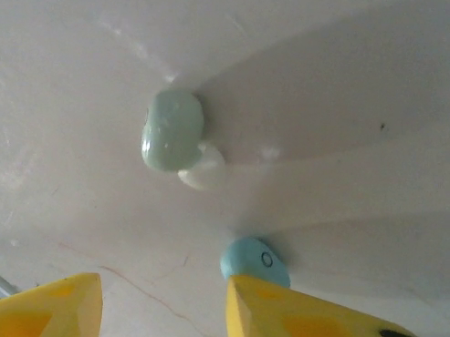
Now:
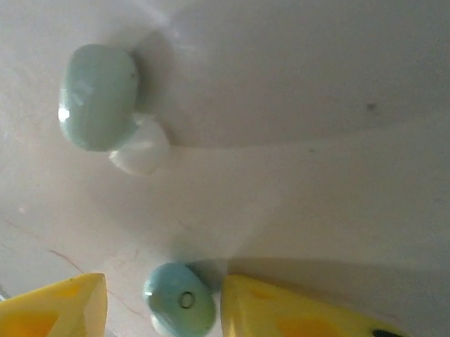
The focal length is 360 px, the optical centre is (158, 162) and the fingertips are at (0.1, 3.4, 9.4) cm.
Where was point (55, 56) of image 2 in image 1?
[129, 99]
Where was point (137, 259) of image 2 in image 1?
[186, 265]
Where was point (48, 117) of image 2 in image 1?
[120, 150]
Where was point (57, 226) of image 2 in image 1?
[110, 242]
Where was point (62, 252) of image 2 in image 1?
[113, 267]
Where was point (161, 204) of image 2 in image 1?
[213, 214]
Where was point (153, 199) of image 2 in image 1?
[207, 210]
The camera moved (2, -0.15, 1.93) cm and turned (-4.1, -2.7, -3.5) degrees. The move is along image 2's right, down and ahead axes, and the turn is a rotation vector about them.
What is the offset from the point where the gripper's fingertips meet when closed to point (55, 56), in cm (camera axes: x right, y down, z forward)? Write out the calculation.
Match in image 1: (129, 99)
Lens distortion: small
With the camera's turn undone = (129, 99) rotated by (4.1, 2.7, 3.5) degrees = (150, 71)
Disparity in x = 150 − 55 = 95 px
Pixels from centre = 150 − 158 = -8 px
Depth = (focal length × move right − pixels from centre × move ahead) / disparity = (360 × 2 − (-8) × 1.93) / 95 = (720 − (-15.44)) / 95 = 735.44 / 95 = 7.7 cm
Right of the camera = (x − centre x) × depth / focal length = (55 − 158) × 7.7 / 360 = -2.2 cm
Down from the camera = (y − centre y) × depth / focal length = (56 − 162) × 7.7 / 360 = -2.3 cm
Offset = (right, down, depth) − fingertips = (-2.2, -2.3, 7.7) − (0.1, 3.4, 9.4) = (-2.3, -5.7, -1.7) cm
If I closed now, would that point be between the fingertips? no
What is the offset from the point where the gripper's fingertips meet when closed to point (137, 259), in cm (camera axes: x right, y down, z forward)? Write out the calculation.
Match in image 1: (186, 265)
Lens distortion: small
With the camera's turn undone = (186, 265) rotated by (4.1, 2.7, 3.5) degrees = (197, 240)
Disparity in x = 197 − 137 = 60 px
Pixels from centre = 197 − 158 = 39 px
Depth = (focal length × move right − pixels from centre × move ahead) / disparity = (360 × 2 − 39 × 1.93) / 60 = (720 − 75.27) / 60 = 644.73 / 60 = 10.7 cm
Right of the camera = (x − centre x) × depth / focal length = (137 − 158) × 10.7 / 360 = -0.6 cm
Down from the camera = (y − centre y) × depth / focal length = (259 − 162) × 10.7 / 360 = 2.9 cm
Offset = (right, down, depth) − fingertips = (-0.6, 2.9, 10.7) − (0.1, 3.4, 9.4) = (-0.7, -0.5, 1.3) cm
If I closed now, would that point be between the fingertips? maybe
